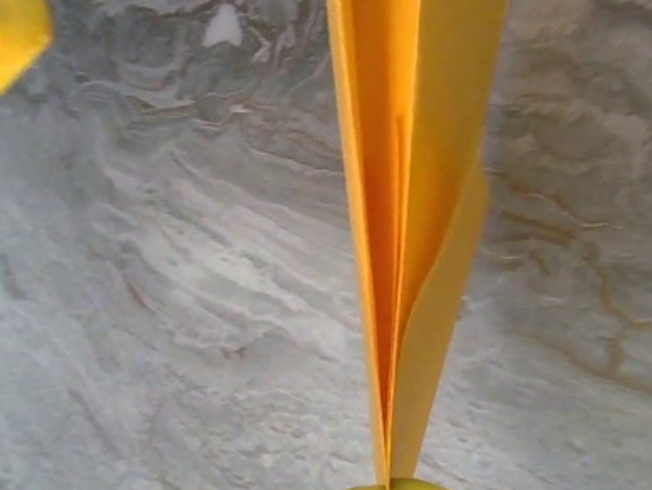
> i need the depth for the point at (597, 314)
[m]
~0.162 meters
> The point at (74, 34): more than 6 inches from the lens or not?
Yes
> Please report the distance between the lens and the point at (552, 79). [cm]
~17.9 centimeters
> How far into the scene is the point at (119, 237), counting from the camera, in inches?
~11.3 inches
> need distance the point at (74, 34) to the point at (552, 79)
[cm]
~24.6 centimeters
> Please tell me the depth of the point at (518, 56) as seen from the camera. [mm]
~186 millimeters
